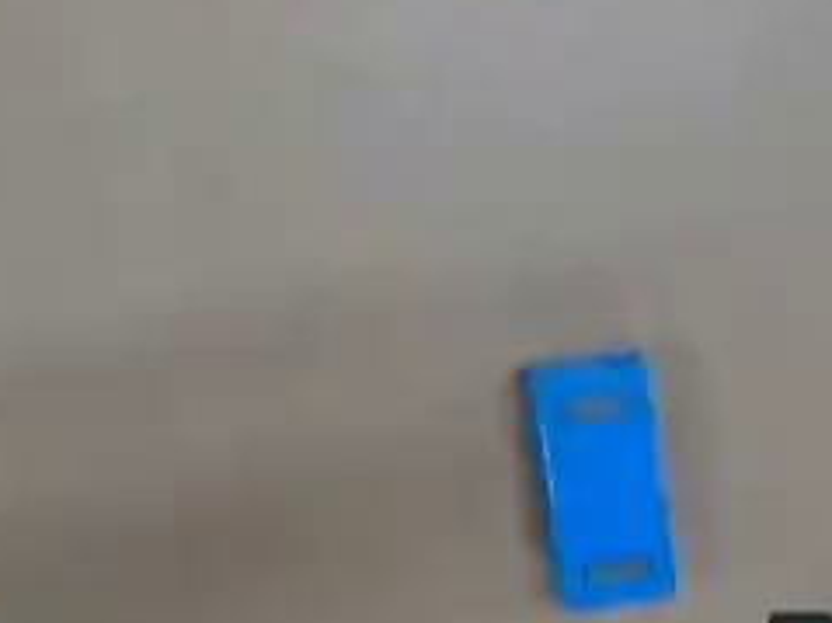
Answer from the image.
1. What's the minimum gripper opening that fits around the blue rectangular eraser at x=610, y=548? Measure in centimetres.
Approximately 5.1 cm.
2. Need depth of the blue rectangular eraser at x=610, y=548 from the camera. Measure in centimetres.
Approximately 59.8 cm.
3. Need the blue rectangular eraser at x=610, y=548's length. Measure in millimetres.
Approximately 113 mm.
